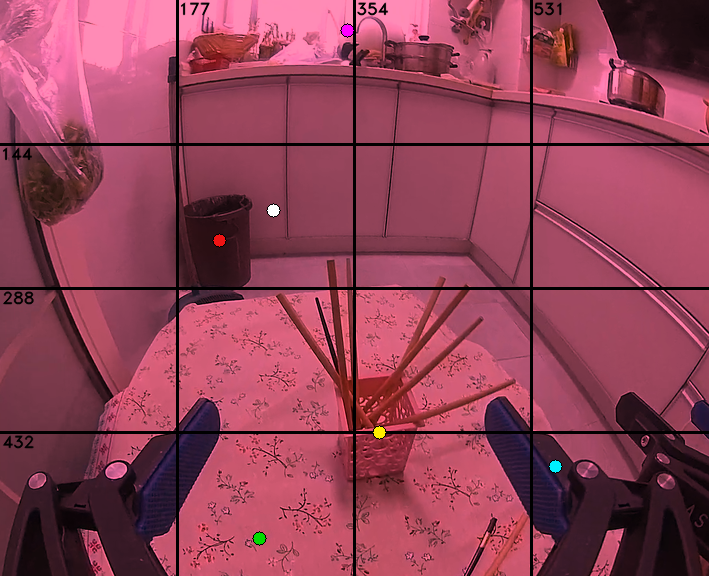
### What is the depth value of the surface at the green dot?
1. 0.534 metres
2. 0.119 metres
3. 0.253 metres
3

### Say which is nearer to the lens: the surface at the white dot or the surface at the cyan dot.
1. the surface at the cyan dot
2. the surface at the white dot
1

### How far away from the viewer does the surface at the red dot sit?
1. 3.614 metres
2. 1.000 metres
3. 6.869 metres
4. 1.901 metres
2

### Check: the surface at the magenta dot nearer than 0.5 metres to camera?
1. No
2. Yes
1

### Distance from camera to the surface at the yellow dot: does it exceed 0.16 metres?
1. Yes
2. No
1

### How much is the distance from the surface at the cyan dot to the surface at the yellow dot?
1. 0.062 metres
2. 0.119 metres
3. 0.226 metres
3

